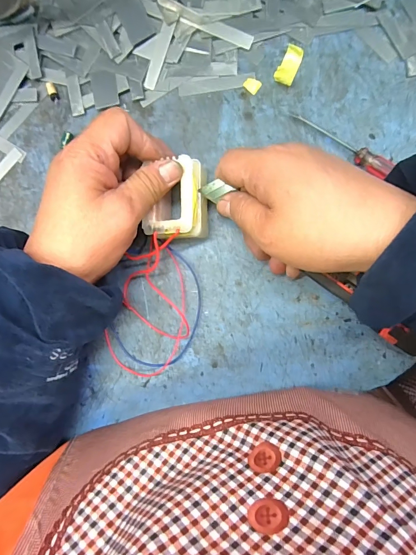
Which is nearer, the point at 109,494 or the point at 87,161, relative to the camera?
the point at 109,494

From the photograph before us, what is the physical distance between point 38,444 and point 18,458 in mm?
16

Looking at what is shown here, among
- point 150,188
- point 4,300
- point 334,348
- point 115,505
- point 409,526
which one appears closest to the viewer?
point 409,526

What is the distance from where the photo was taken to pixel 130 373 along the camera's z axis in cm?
30.8

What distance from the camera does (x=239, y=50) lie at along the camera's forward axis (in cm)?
29.9

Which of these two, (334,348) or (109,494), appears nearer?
(109,494)

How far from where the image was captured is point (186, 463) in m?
0.19

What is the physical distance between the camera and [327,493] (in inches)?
6.03

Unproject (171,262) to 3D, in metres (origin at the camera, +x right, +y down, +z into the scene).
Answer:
(-0.031, -0.013, 0.306)

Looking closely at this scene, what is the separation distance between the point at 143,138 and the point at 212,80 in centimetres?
9.7

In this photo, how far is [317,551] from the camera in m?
0.13

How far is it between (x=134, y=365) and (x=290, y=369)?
0.13 metres

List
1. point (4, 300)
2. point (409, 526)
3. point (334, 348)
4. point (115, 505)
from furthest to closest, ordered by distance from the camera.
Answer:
point (334, 348) > point (4, 300) > point (115, 505) > point (409, 526)

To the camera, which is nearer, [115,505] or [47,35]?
[115,505]

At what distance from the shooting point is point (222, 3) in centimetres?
29.2

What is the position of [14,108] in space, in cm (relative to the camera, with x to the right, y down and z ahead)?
(-17.6, -15.4, 32.2)

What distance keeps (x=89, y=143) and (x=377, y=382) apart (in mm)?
278

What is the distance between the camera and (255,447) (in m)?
0.18

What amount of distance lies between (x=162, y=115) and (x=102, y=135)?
0.308ft

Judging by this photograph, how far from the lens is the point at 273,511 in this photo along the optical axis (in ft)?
0.50

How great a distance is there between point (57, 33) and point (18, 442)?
33.4 cm

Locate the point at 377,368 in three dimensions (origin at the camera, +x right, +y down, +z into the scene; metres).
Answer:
(0.136, 0.073, 0.284)

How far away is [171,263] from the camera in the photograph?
12.07 inches
